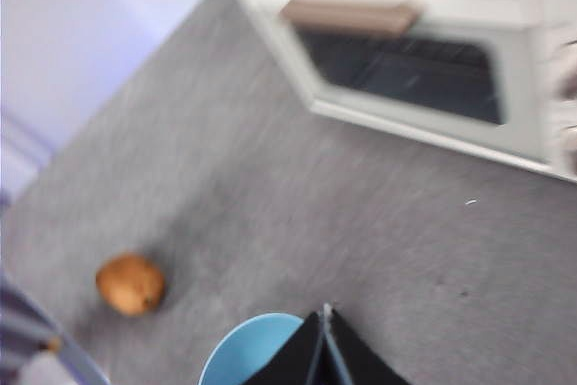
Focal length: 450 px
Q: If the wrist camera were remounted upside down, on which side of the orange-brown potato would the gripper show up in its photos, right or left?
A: left
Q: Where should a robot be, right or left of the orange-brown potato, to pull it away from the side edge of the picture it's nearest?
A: right
